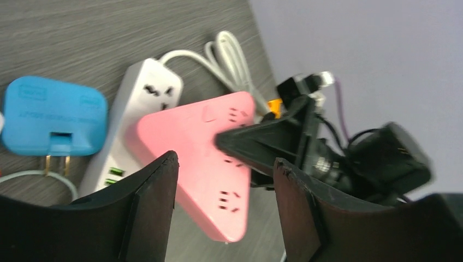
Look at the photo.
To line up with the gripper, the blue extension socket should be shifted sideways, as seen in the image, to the right.
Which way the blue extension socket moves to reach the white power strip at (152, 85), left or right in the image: right.
